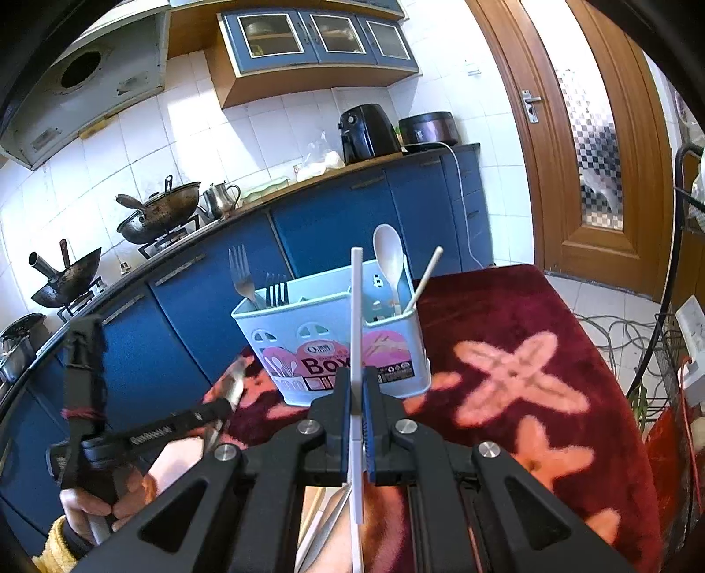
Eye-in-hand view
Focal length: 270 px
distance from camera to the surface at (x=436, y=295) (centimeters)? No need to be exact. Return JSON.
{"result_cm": 45}
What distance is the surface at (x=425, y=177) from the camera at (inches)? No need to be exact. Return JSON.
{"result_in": 41}
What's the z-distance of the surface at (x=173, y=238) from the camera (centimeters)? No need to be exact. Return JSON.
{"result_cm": 72}
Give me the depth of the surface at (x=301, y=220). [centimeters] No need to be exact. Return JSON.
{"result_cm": 76}
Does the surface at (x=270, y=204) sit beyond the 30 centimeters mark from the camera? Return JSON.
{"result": true}
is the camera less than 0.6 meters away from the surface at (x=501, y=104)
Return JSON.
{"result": false}
